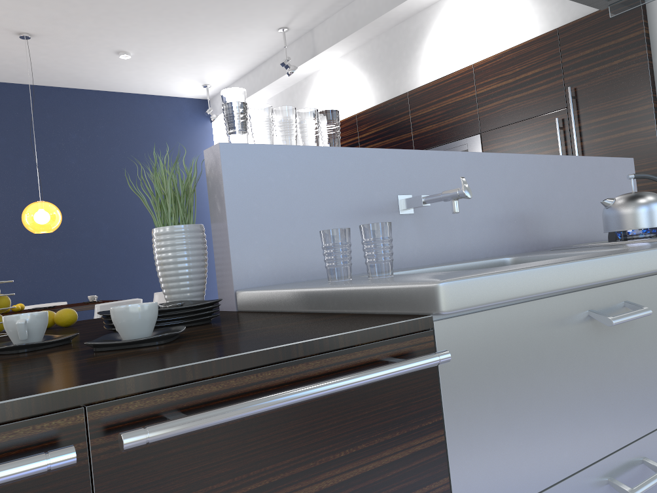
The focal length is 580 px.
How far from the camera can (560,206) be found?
243cm

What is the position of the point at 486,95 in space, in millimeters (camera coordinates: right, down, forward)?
(1325, -1261, 4871)

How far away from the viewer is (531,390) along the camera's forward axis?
1.08m

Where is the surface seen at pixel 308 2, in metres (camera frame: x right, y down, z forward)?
(-0.20, -2.40, 5.70)

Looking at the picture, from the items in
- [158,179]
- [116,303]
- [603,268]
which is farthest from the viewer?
[116,303]

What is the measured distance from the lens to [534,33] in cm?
454

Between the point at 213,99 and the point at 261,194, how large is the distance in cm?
732

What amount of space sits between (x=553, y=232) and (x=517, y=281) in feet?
4.81

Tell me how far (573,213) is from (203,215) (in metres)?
6.53

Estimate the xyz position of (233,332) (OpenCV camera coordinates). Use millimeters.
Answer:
(-164, 149, 1006)

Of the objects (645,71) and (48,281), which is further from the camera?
(48,281)

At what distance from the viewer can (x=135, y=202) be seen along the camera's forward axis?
307 inches

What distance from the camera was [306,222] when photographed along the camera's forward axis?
65.8 inches

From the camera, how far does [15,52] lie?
615 centimetres

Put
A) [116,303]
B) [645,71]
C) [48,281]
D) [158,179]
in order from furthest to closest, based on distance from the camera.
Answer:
1. [48,281]
2. [116,303]
3. [645,71]
4. [158,179]

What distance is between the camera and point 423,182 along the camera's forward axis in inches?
77.3

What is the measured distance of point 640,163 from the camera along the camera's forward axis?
3904 millimetres

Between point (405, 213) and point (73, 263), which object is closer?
point (405, 213)

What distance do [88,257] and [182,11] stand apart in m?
3.42

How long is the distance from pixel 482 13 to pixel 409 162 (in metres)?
3.58

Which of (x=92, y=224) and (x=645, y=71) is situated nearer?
(x=645, y=71)

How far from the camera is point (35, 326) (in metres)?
1.08

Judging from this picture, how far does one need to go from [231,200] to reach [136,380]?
0.92 metres
